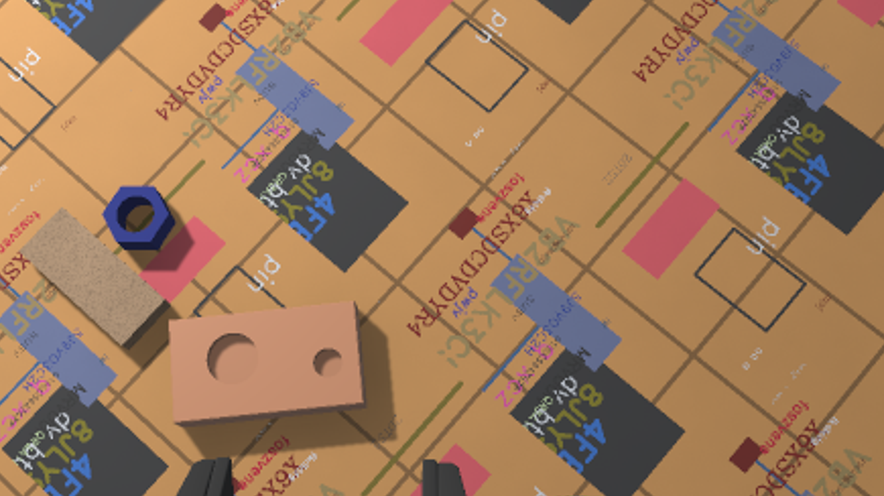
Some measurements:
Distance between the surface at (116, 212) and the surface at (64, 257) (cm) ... 3
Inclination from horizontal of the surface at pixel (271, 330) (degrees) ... 0
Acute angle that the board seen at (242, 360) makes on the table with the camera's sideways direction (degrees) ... 6
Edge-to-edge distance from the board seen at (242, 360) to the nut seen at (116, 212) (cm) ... 4
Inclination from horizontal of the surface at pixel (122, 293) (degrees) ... 0
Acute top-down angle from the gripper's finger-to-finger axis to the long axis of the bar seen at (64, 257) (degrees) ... 41
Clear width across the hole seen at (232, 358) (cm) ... 2
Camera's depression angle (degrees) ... 74
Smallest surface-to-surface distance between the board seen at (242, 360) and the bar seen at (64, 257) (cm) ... 1
